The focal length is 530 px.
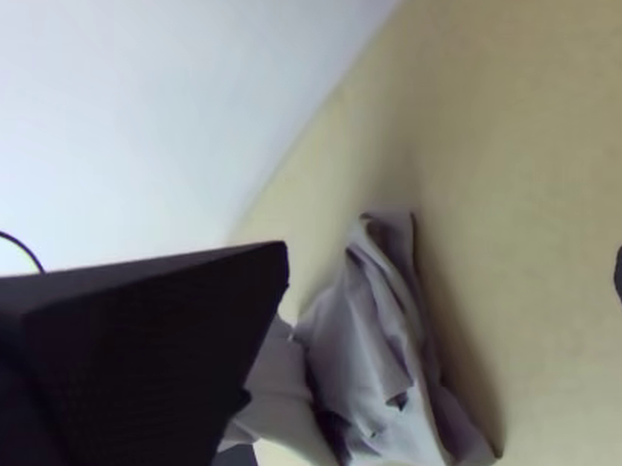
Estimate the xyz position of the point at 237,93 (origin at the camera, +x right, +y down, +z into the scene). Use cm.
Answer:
(-8.1, -14.2, 53.8)

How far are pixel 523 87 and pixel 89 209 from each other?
0.64 meters

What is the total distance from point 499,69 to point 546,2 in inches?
2.16

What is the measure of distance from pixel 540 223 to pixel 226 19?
12.53 inches

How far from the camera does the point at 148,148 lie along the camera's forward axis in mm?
609

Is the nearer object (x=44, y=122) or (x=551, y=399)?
(x=551, y=399)

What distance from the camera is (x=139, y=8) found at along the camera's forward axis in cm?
40.3

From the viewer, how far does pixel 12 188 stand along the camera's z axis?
63.1 centimetres

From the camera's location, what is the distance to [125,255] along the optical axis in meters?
0.90

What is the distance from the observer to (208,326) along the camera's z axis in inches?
3.39

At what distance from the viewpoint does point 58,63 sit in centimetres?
44.4

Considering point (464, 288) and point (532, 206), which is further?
point (464, 288)

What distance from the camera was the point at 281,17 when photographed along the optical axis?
0.44 meters

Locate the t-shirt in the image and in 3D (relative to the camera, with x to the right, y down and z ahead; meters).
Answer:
(381,364), at (0.047, 0.097, 0.374)

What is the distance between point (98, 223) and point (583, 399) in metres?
0.71

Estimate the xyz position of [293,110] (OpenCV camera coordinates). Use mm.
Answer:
(-21, -136, 580)

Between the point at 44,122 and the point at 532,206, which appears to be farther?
the point at 44,122

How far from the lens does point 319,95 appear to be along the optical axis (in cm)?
55.7
